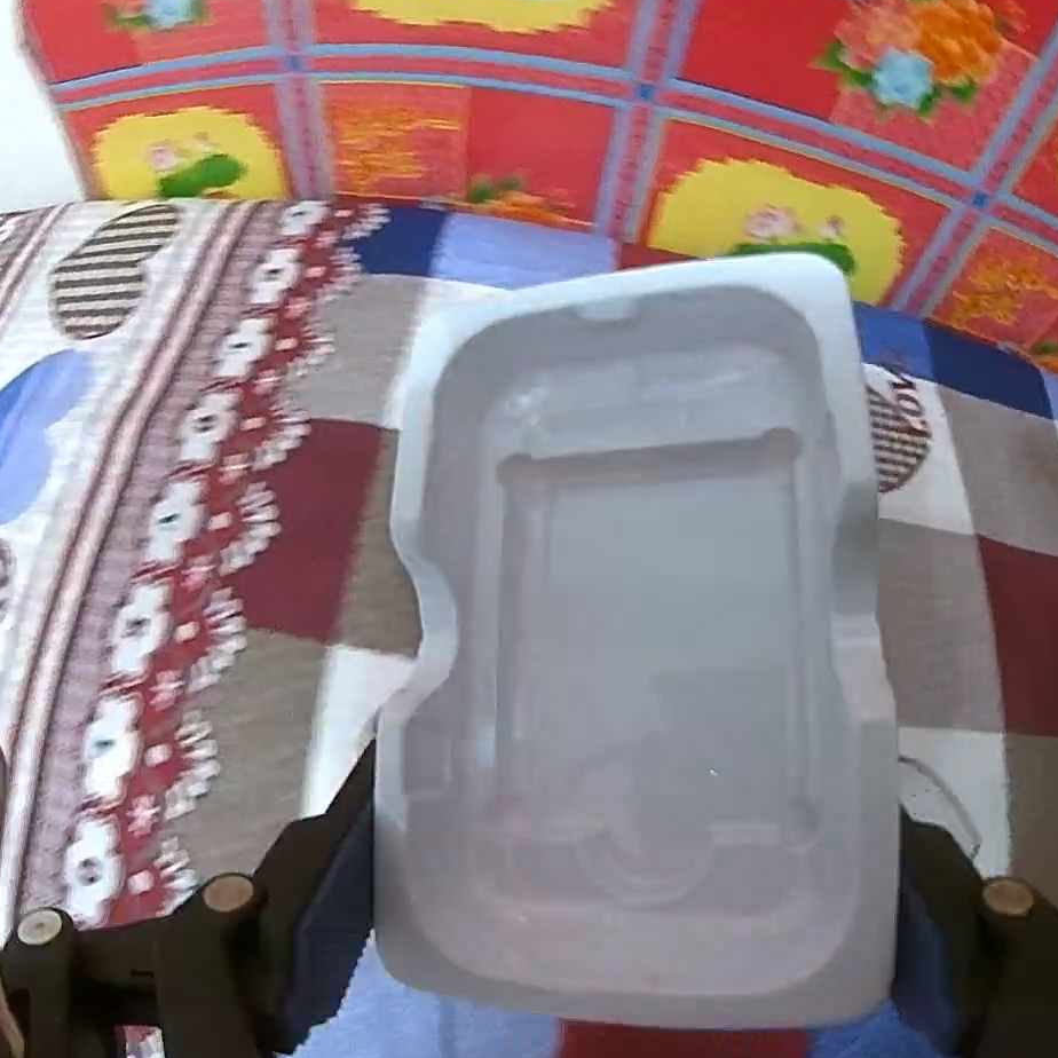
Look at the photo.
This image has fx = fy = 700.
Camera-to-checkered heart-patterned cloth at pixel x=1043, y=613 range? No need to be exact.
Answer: It's roughly 24 centimeters from the lens.
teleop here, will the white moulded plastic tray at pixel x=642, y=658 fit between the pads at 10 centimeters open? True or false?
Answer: True.
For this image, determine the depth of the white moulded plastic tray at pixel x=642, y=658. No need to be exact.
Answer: It's 10 centimeters away.
